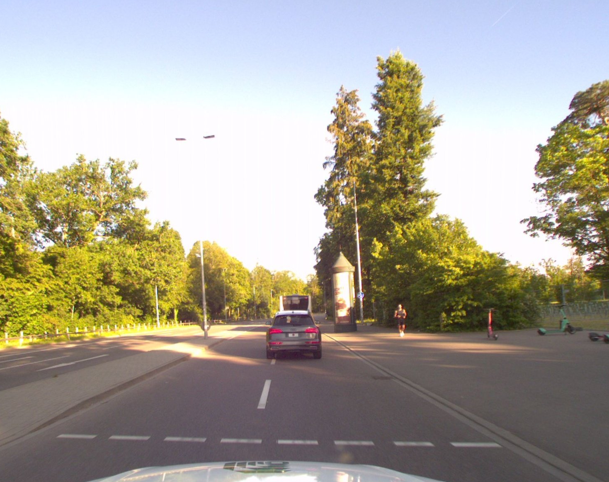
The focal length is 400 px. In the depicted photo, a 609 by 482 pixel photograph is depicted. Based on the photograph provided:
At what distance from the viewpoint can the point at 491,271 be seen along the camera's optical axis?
71.4 ft

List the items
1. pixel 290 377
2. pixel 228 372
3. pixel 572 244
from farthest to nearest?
pixel 572 244
pixel 228 372
pixel 290 377

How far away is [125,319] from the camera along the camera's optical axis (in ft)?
167

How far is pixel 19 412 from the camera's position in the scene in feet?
17.8

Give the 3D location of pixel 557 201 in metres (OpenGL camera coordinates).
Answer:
(23.68, 3.25, -43.26)

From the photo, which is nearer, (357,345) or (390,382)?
(390,382)

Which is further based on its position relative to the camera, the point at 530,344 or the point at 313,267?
the point at 313,267

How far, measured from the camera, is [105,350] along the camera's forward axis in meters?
18.2

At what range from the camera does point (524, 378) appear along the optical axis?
8.64 m

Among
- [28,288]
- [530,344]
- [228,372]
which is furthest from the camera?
[28,288]

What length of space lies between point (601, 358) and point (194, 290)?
6298cm

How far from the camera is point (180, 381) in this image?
29.0 feet

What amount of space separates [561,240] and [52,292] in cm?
5246

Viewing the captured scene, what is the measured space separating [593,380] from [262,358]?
921cm

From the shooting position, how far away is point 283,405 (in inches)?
256

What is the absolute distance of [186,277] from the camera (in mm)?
67118

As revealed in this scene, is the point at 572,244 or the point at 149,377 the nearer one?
the point at 149,377

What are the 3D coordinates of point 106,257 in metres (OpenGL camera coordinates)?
(-22.40, -1.72, -43.02)

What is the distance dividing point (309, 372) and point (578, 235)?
4258 centimetres

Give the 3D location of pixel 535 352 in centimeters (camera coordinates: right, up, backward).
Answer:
(674, -331, -1259)

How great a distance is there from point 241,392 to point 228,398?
57cm

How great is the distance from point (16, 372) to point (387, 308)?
78.3 feet

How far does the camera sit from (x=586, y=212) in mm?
41622
